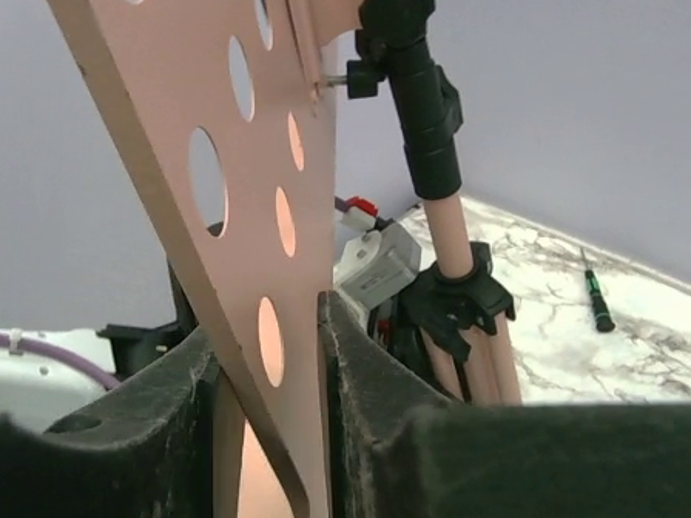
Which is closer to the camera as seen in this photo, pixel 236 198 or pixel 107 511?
pixel 107 511

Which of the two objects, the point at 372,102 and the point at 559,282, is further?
the point at 372,102

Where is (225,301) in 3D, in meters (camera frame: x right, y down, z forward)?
(-0.020, 0.007, 0.101)

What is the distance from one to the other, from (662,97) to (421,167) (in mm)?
456

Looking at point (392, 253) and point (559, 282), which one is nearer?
point (392, 253)

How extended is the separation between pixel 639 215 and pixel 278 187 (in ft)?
2.25

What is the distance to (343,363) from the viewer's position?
9.7 cm

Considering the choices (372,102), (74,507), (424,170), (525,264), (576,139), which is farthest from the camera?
(372,102)

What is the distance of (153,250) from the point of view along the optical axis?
0.74 meters

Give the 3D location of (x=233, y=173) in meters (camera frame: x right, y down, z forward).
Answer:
(-0.022, -0.017, 0.117)

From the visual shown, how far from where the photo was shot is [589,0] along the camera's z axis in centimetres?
62.7

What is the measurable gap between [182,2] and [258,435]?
0.261 ft

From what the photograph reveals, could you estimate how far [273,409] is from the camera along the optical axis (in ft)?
0.38

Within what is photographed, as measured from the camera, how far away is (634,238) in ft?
2.49

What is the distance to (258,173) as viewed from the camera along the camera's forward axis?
137 millimetres

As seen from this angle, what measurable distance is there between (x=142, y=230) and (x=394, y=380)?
0.69 meters

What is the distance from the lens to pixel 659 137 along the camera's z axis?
0.66 m

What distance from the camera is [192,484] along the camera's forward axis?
0.244ft

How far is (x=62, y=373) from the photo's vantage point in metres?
0.35

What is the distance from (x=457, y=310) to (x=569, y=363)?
39.6 cm

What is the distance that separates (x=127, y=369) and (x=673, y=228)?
2.022ft

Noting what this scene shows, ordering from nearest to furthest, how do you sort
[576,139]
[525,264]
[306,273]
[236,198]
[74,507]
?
[74,507], [236,198], [306,273], [576,139], [525,264]

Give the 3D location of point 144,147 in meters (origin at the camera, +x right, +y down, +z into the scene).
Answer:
(-0.027, -0.015, 0.079)
